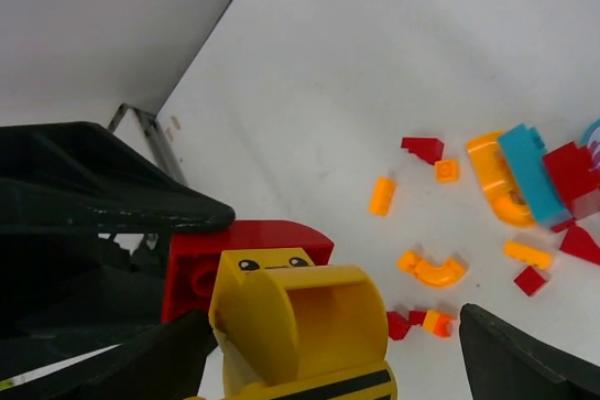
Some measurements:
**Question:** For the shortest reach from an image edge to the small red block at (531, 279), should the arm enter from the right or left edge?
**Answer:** right

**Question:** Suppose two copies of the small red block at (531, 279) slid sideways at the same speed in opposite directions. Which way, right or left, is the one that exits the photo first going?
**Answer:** right

